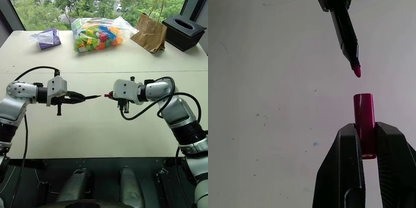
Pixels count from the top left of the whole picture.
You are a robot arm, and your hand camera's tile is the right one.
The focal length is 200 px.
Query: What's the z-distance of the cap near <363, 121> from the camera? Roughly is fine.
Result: roughly 10 centimeters
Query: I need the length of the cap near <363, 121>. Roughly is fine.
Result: roughly 3 centimeters
